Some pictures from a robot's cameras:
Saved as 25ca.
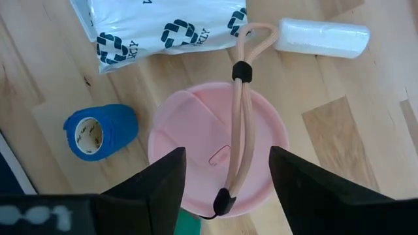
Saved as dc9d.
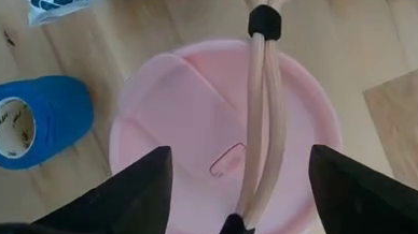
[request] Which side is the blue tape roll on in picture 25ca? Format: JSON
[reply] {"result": "left"}
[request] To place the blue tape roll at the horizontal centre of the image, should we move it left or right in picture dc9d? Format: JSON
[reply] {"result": "right"}
